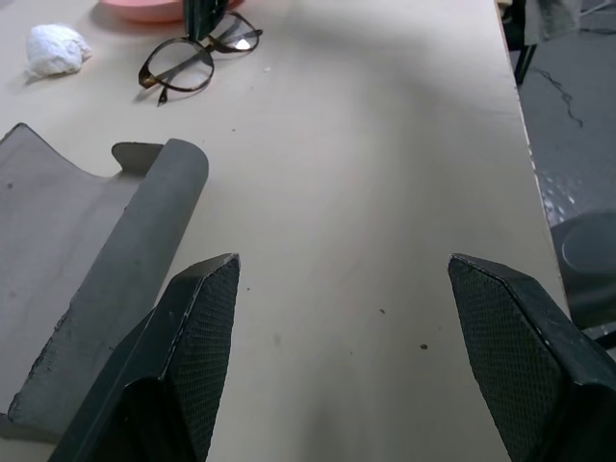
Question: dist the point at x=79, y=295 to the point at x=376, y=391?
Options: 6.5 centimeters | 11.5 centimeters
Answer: 11.5 centimeters

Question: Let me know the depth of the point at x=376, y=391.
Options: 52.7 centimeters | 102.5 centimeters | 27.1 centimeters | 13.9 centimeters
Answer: 13.9 centimeters

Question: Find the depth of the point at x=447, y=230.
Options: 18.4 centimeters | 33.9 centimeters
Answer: 18.4 centimeters

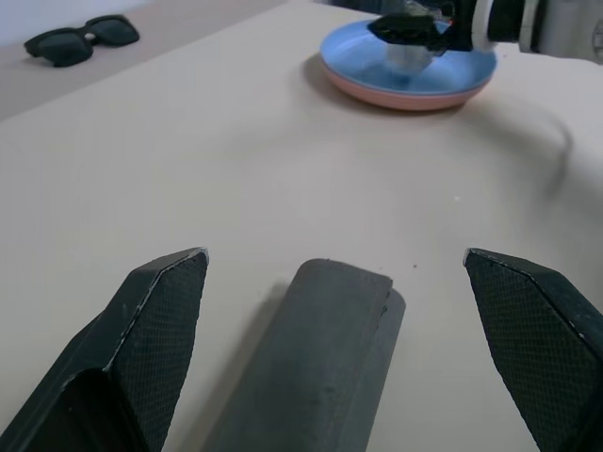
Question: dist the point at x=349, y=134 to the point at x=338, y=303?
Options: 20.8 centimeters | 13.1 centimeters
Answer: 20.8 centimeters

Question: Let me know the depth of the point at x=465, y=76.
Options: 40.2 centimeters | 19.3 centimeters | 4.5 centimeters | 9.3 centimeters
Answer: 40.2 centimeters

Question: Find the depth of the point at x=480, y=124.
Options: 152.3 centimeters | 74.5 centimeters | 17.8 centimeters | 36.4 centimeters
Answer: 36.4 centimeters

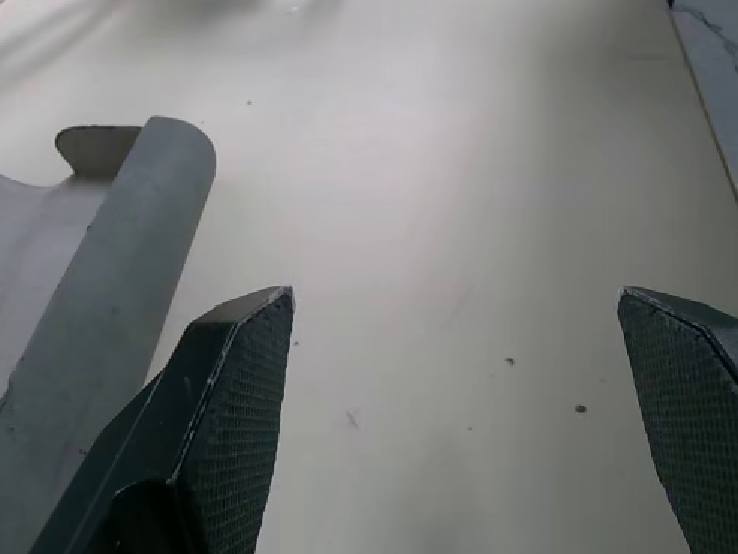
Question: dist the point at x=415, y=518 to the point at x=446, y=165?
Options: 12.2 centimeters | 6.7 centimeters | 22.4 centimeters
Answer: 12.2 centimeters

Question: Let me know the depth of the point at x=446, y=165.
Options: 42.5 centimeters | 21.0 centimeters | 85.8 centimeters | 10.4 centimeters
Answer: 21.0 centimeters

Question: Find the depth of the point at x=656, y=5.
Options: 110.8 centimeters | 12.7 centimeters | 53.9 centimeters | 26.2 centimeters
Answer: 26.2 centimeters

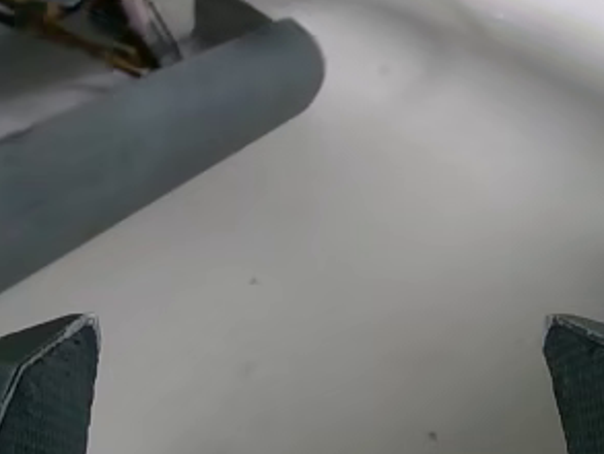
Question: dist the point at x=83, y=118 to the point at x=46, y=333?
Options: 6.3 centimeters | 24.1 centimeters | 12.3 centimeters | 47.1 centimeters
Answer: 12.3 centimeters

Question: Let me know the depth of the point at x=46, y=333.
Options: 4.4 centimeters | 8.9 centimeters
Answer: 8.9 centimeters

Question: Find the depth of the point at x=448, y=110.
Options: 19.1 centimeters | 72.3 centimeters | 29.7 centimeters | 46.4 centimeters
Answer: 29.7 centimeters

